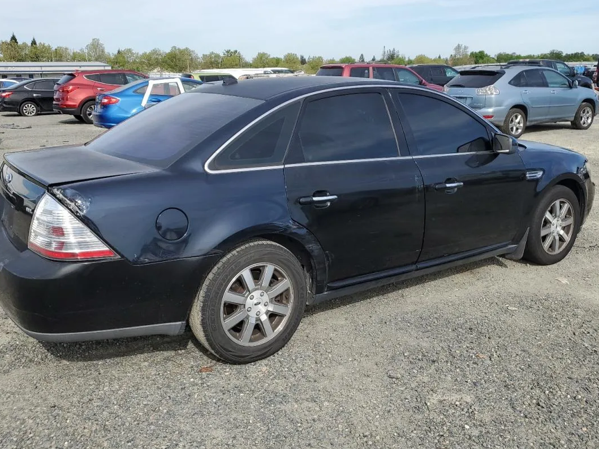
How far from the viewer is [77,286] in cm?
284

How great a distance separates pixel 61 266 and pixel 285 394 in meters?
1.32

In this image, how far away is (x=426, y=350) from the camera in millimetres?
3598

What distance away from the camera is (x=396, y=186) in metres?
3.85

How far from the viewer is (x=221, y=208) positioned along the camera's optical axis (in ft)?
10.3

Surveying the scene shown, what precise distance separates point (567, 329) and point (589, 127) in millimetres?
13275

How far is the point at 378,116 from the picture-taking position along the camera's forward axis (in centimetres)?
397

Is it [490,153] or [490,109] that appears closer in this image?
[490,153]

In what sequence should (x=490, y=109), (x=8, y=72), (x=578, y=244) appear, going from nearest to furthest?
(x=578, y=244) < (x=490, y=109) < (x=8, y=72)

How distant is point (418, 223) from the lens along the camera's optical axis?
13.1 ft

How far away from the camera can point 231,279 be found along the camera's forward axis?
3.20 meters

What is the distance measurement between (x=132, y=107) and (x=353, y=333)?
33.7 ft

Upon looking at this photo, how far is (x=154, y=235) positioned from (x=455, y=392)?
5.84ft

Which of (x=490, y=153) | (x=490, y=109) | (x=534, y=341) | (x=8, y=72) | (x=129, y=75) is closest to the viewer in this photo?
(x=534, y=341)

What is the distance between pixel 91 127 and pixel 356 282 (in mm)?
14656

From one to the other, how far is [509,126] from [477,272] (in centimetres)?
912

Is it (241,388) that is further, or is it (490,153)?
(490,153)

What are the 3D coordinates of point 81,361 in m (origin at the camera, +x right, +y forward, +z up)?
(-1.26, 3.38, -0.80)

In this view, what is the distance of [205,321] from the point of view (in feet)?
10.4

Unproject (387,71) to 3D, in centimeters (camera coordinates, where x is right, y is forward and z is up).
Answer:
(235, 1584, 410)

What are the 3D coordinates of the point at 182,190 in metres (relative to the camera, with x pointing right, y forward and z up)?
(-0.61, 3.08, 0.18)

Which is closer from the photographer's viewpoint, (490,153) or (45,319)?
(45,319)

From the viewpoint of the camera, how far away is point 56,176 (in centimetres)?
305
